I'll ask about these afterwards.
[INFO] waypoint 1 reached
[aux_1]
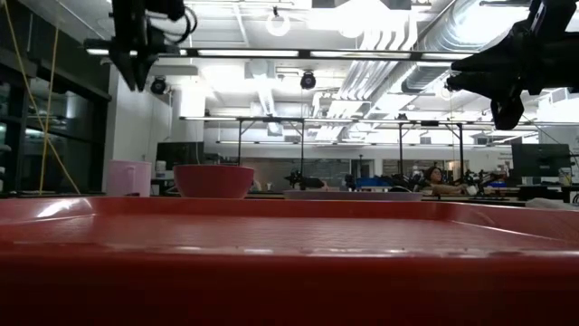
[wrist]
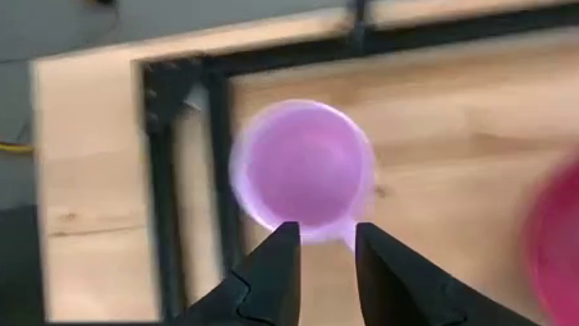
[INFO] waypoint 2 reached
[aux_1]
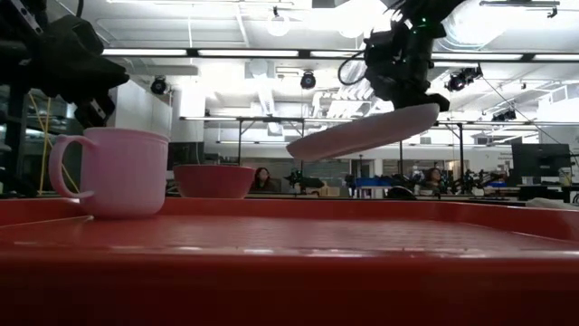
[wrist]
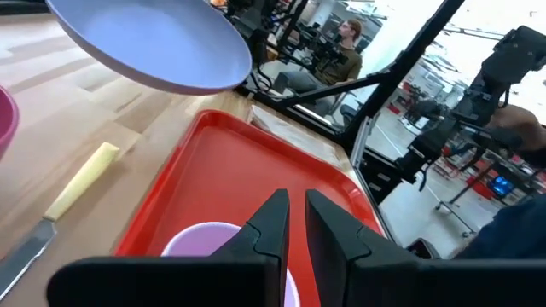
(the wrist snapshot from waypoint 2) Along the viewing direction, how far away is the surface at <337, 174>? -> 0.586 m
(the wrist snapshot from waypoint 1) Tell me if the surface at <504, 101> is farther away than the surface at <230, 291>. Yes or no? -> yes
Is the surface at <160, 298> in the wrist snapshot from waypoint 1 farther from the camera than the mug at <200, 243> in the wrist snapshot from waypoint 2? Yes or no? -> yes
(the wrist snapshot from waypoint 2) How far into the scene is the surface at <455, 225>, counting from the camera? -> 3.341 m
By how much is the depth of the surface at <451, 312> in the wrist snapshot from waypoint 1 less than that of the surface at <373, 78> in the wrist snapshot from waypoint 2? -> 0.674 m
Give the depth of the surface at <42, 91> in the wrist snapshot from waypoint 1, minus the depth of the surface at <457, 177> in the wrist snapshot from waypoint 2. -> -3.747 m
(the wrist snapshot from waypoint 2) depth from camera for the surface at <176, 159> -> 0.343 m
